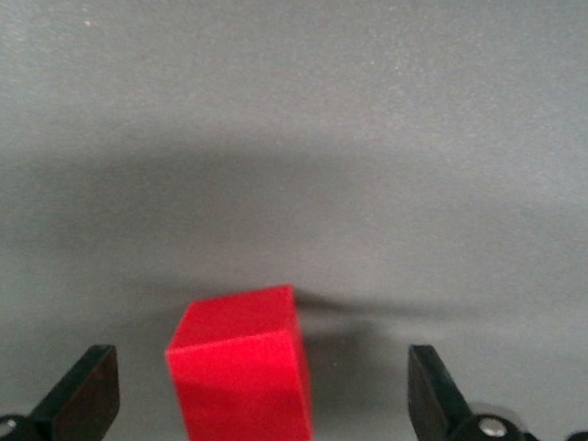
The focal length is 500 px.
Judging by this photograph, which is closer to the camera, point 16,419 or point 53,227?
point 16,419

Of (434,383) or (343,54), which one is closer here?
(434,383)

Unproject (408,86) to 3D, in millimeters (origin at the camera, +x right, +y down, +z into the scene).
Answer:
(37, -43, 158)

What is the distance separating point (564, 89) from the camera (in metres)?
0.16

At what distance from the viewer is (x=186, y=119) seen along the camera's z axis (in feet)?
0.52

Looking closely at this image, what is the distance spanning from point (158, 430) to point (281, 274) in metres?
0.07

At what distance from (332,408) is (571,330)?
88 millimetres

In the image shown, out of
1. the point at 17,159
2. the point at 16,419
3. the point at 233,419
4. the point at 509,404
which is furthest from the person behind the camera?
the point at 509,404

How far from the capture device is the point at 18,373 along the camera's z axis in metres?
0.17

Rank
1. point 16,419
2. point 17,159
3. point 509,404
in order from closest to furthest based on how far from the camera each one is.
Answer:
point 16,419 < point 17,159 < point 509,404

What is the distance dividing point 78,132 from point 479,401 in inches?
6.53

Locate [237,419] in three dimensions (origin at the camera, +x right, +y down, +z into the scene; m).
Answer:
(-0.015, 0.054, 0.137)

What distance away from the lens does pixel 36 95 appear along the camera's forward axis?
15.5 cm

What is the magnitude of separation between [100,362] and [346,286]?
0.263 ft

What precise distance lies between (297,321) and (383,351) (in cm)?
3.2

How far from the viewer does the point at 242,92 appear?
15.7 centimetres

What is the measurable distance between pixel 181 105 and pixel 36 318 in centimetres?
8.8

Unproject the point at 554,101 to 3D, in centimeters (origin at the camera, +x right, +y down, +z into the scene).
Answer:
(8.5, -3.9, 16.0)

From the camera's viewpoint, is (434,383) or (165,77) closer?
(434,383)

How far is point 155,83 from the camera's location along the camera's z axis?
0.15m

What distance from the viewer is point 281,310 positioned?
0.483ft

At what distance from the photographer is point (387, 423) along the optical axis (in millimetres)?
181

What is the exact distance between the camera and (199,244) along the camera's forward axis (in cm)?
16.6
